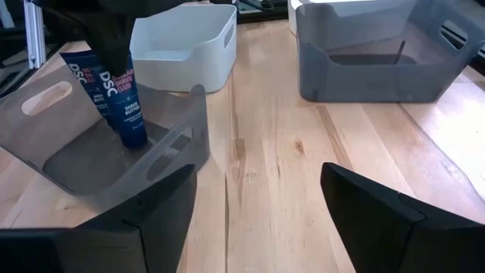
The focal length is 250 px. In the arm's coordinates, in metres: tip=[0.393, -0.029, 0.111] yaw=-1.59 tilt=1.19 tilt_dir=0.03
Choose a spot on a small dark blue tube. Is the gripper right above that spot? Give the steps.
Small dark blue tube: pixel (118, 89)
Spot straight below the gripper: (273, 271)
Gap right in the image ≈ -0.137 m
Gap up in the image ≈ 0.141 m
Image right, in the arm's axes = (cos(yaw), sin(yaw)) = (cos(-1.59), sin(-1.59)) = (-0.019, -1.000)
Image up, in the arm's axes = (-sin(yaw), cos(yaw)) = (1.000, -0.019)
Move = gap right * image right + gap up * image up = -0.137 * (-0.019, -1.000) + 0.141 * (1.000, -0.019) = (0.144, 0.134) m
Goal = tip + move = (0.393, -0.029) + (0.144, 0.134) = (0.537, 0.105) m
Distance to move = sqrt(0.144^2 + 0.134^2) = 0.197 m
Lined up (within 0.02 m)? 0.197 >= 0.02, so no
